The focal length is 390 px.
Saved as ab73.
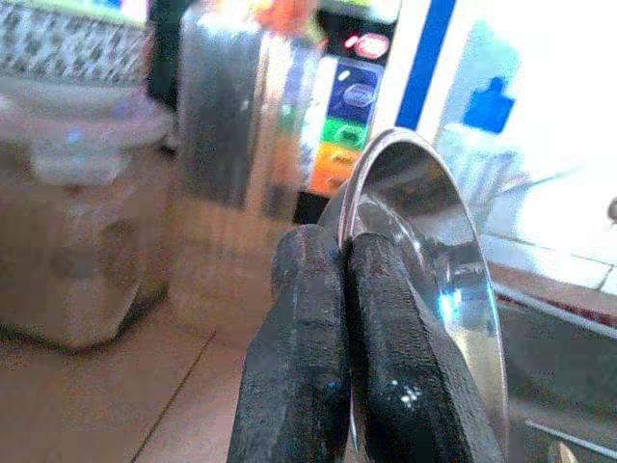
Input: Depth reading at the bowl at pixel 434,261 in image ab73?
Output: around 21.7 cm
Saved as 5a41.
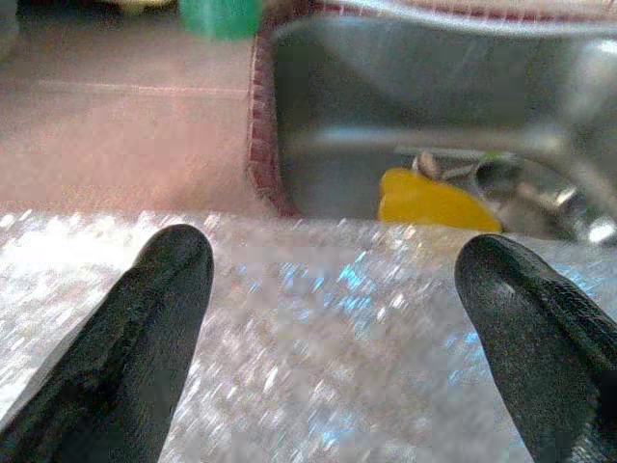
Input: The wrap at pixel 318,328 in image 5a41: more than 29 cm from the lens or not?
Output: no
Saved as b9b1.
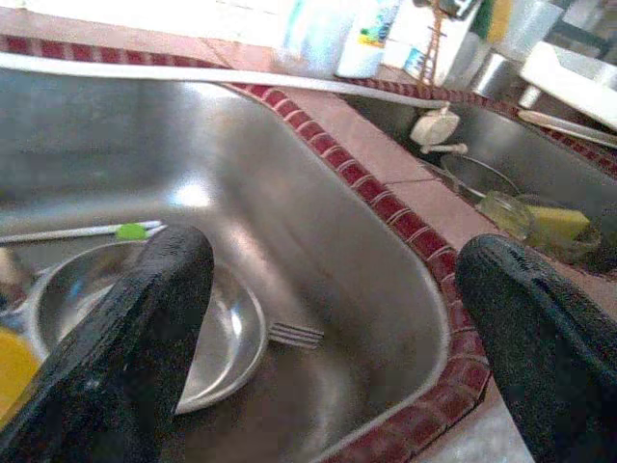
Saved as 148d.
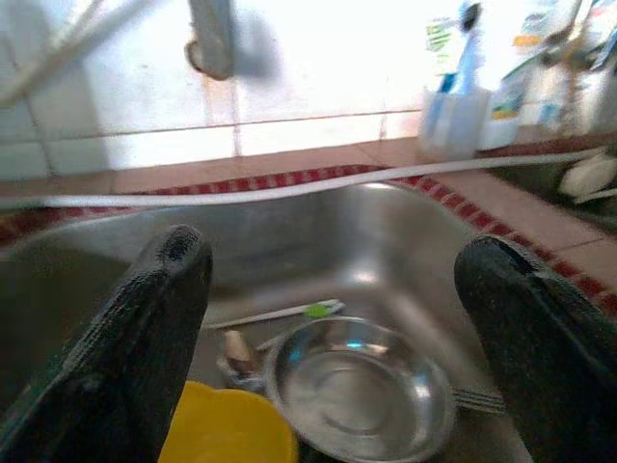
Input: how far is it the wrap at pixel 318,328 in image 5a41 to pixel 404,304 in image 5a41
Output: around 2.9 cm
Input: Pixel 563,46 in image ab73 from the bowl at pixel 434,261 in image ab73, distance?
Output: around 33.4 cm
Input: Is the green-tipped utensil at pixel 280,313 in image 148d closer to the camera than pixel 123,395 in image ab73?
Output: no
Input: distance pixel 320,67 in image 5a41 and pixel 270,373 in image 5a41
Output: around 34.9 cm
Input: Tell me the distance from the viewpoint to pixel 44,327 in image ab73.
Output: around 22.4 cm
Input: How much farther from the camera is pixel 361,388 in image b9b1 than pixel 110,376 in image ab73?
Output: 5.9 cm
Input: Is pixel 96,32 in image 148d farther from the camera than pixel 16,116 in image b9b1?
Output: yes
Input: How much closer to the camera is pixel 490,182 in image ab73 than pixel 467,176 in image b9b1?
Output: 34.2 cm
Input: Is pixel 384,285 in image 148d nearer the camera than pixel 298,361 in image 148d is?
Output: no
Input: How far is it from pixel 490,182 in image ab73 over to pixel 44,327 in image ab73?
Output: around 30.0 cm
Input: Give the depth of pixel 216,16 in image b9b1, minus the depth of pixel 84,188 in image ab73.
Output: 21.7 cm
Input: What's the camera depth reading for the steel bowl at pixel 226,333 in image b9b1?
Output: around 31.7 cm
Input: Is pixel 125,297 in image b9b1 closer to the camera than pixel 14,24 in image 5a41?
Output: yes
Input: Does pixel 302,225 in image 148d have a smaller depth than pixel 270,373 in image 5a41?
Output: no
